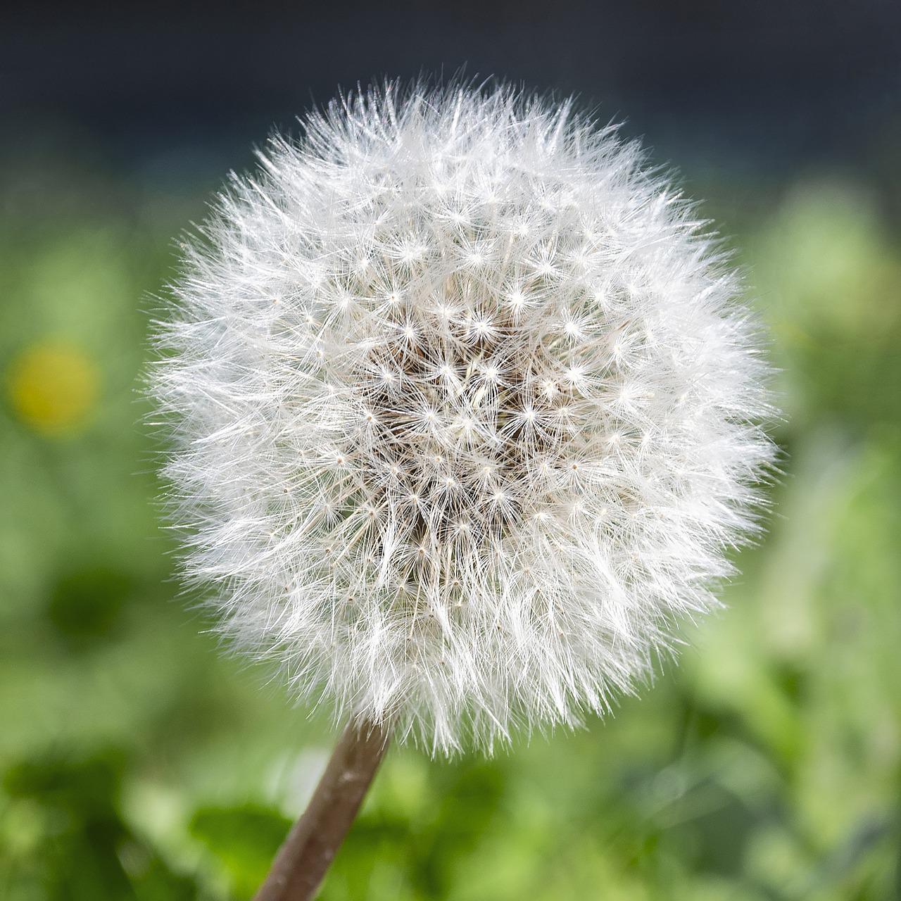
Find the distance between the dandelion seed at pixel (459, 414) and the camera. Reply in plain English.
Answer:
The range from the camera to the dandelion seed at pixel (459, 414) is 10.5 cm.
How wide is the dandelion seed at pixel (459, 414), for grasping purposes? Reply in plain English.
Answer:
A grasp on the dandelion seed at pixel (459, 414) requires a jaw opening of about 4.5 cm.
